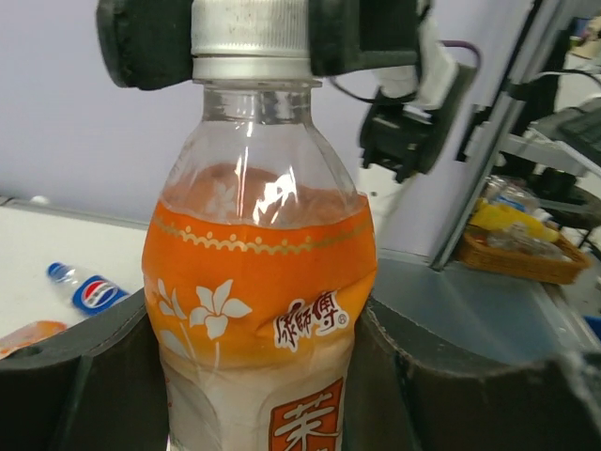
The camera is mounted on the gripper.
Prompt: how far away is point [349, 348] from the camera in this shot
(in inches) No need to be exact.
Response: 4

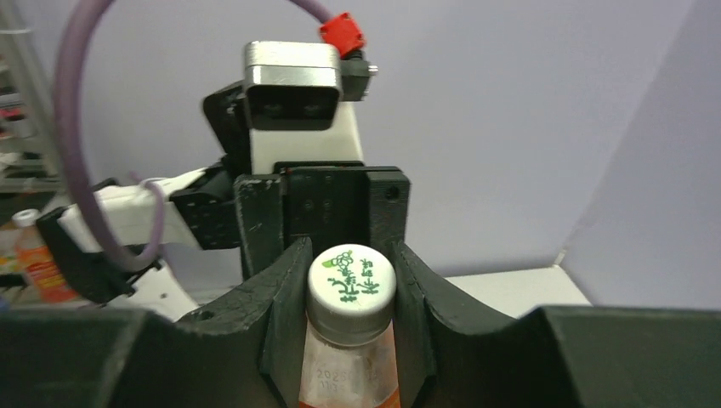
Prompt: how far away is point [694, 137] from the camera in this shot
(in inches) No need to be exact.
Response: 25

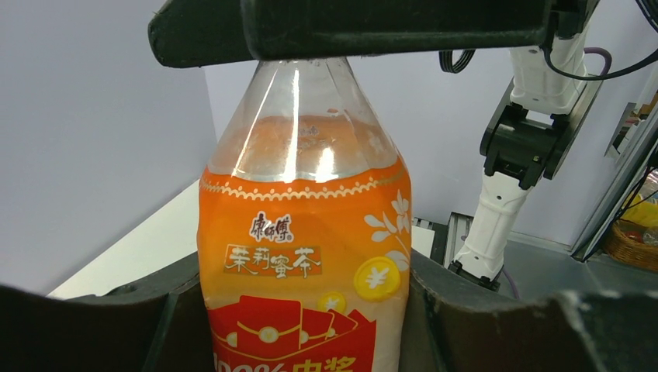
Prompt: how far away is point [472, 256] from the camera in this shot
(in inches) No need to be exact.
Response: 21

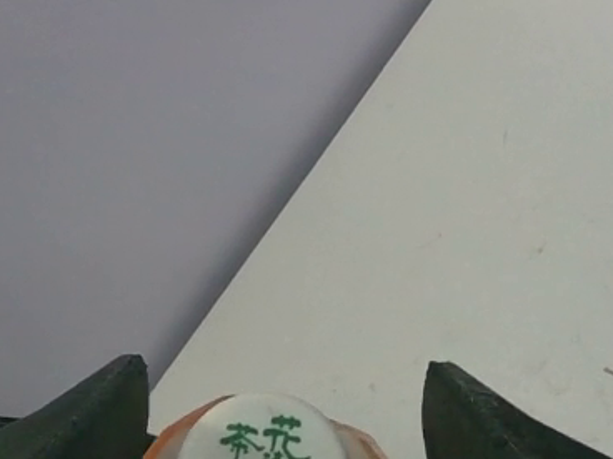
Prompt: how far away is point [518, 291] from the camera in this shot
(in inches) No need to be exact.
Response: 23

